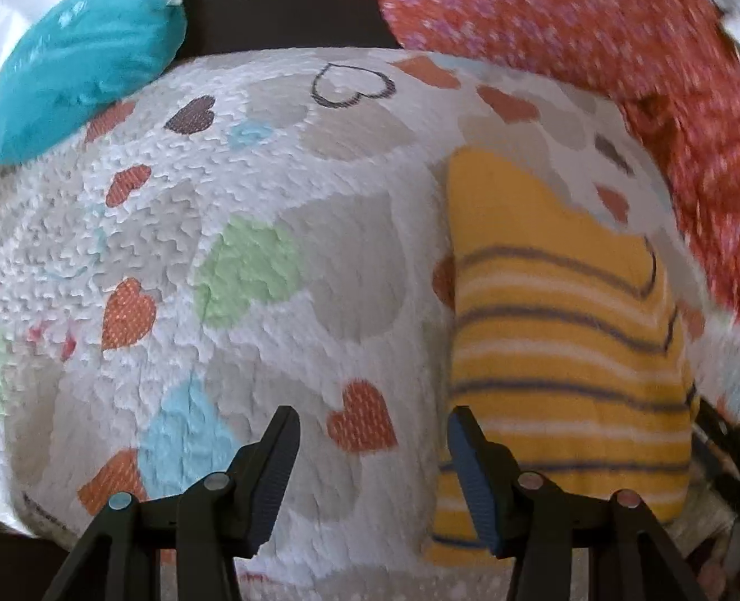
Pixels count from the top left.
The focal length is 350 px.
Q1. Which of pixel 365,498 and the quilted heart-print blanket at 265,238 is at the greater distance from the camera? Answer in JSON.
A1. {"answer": "quilted heart-print blanket at 265,238"}

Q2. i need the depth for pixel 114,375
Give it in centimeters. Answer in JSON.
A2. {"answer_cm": 19.4}

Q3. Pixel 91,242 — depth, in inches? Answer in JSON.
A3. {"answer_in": 9.8}

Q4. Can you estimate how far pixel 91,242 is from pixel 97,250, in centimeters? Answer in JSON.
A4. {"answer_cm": 1.8}

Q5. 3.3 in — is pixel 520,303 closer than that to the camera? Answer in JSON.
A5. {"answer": false}

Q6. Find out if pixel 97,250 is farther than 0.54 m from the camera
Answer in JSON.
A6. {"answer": false}

